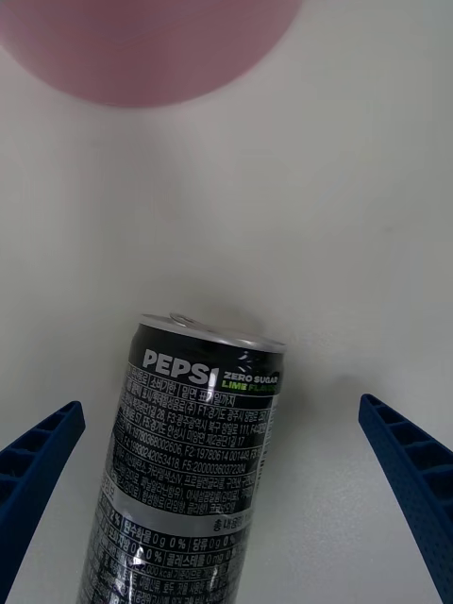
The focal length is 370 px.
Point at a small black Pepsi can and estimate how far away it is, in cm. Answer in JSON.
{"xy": [189, 462], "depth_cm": 10.3}
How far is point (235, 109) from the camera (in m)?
0.158
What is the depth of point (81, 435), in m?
0.148
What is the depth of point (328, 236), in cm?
15.3
